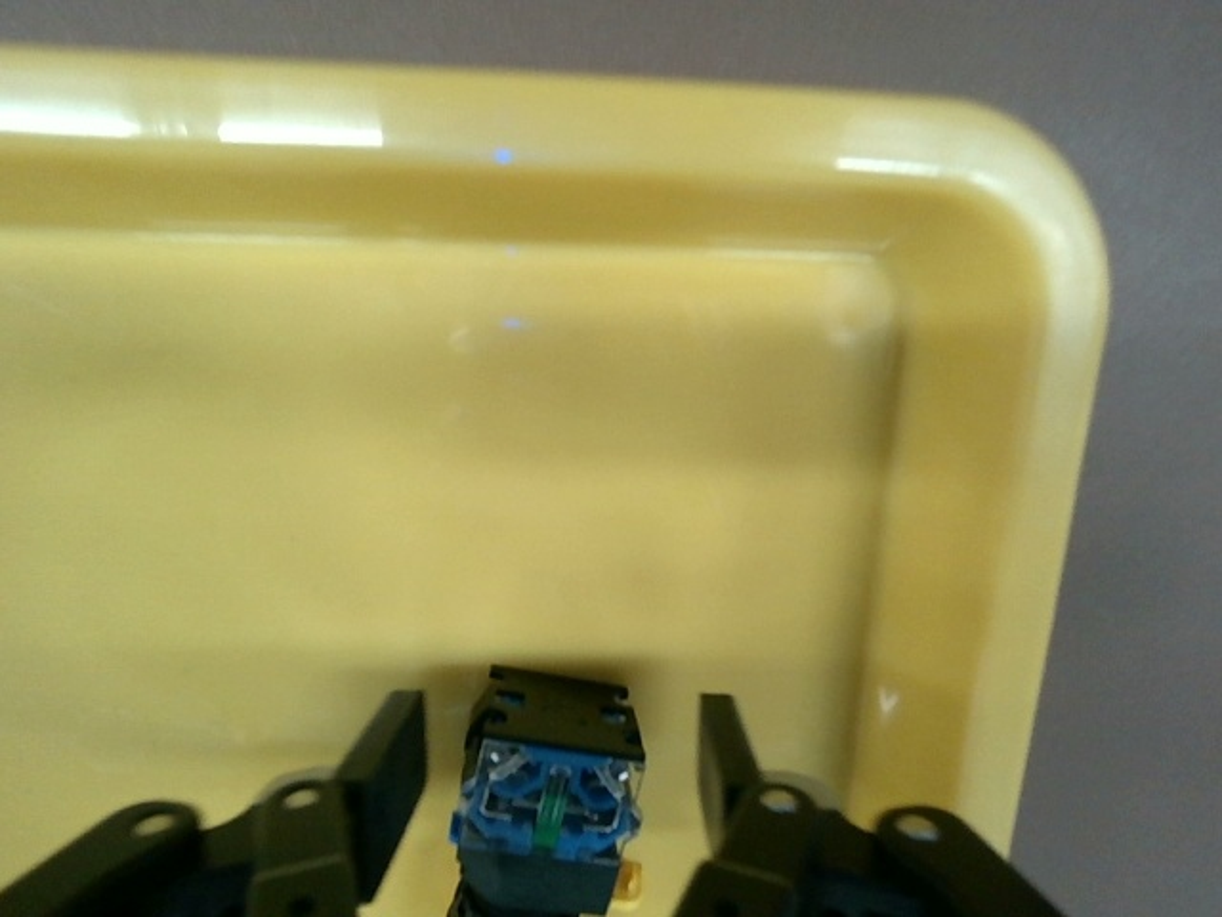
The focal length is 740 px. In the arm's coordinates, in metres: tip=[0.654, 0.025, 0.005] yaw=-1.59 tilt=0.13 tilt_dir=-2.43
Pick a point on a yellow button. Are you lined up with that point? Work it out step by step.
Yellow button: pixel (550, 795)
Where the gripper would land: (567, 730)
Offset right in the picture ≈ -0.004 m
Offset up in the picture ≈ -0.001 m
Picture right, in the arm's axes = (cos(yaw), sin(yaw)) = (cos(-1.59), sin(-1.59)) = (-0.019, -1.000)
Picture up, in the arm's axes = (-sin(yaw), cos(yaw)) = (1.000, -0.019)
Move = offset right · picture right + offset up · picture up = -0.004 · (-0.019, -1.000) + (-0.001) · (1.000, -0.019) = (-0.001, 0.004) m
Goal = tip + move = (0.654, 0.025) + (-0.001, 0.004) = (0.653, 0.029) m
Length of the move = √((-0.001)² + 0.004²) = 0.004 m
Lined up (within 0.02 m)? 0.004 < 0.02, so yes
